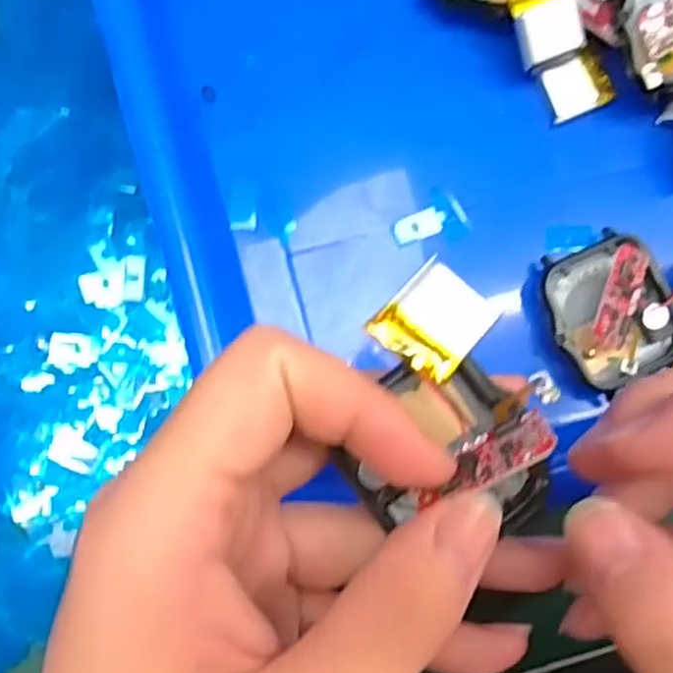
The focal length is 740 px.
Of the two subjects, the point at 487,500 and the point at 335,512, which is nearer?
the point at 487,500

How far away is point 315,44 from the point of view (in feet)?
0.816

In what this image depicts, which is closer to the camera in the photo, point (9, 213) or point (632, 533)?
point (632, 533)

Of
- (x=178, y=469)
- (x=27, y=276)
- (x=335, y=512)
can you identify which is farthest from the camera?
(x=27, y=276)

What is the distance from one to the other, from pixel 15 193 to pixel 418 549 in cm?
17.5

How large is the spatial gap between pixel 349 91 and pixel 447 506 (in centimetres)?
16.0

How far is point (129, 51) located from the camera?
215 millimetres

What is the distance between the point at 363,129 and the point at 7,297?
126 millimetres

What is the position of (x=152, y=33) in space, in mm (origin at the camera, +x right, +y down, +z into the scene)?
(-53, -87, 222)

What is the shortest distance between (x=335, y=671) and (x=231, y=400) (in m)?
0.051

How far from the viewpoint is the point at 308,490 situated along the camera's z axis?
6.62 inches

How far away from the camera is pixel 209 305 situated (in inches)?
8.19

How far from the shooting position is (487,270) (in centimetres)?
23.5

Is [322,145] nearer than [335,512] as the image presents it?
No

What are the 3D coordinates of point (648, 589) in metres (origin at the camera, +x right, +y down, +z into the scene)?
(0.061, 0.049, 0.138)

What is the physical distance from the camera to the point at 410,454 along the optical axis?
0.463ft

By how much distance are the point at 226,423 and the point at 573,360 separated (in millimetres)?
131

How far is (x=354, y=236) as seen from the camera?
23.8cm

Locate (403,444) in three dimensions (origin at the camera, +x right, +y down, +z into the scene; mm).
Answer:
(13, 21, 141)

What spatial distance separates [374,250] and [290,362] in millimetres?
106

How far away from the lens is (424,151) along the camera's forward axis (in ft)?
0.814

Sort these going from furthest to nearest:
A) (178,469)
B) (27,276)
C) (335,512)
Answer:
(27,276)
(335,512)
(178,469)

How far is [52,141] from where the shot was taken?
0.785 ft
